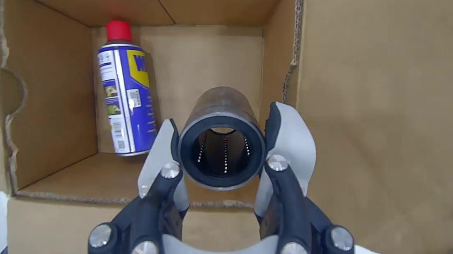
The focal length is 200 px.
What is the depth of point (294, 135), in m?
0.097
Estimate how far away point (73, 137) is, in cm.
29.9
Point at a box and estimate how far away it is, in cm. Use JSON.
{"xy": [363, 75], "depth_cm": 13.9}
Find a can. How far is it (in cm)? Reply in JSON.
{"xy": [126, 97], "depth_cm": 27.2}
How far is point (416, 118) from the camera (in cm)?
11.7
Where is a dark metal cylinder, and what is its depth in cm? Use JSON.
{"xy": [218, 101], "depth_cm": 12.1}
